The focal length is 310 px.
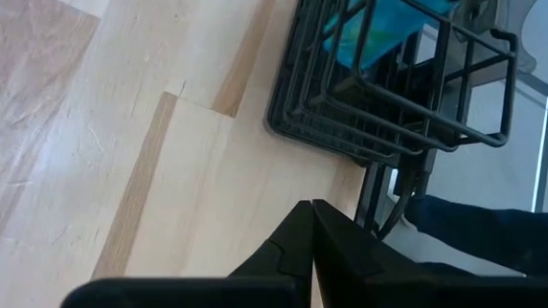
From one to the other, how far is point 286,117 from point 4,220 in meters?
0.146

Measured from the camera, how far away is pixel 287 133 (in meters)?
0.186

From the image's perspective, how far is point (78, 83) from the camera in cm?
16.6

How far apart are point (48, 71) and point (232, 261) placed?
14.1cm

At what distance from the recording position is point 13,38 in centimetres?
16.0

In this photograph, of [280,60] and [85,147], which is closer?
[85,147]

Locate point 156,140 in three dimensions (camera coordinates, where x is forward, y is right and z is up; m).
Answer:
(0.175, -0.065, 0.008)

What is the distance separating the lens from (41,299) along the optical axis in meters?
0.153

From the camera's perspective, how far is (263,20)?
202 millimetres

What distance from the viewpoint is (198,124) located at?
183mm

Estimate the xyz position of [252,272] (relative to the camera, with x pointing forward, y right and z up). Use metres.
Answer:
(0.058, -0.004, -0.022)

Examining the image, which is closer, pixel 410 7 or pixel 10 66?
pixel 410 7

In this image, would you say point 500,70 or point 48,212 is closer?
point 500,70

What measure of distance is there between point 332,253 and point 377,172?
15.1 centimetres

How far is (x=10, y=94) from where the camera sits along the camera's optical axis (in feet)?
0.515

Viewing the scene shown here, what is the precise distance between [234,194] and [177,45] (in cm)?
9.4

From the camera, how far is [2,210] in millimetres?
151

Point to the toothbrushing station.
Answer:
(389,84)
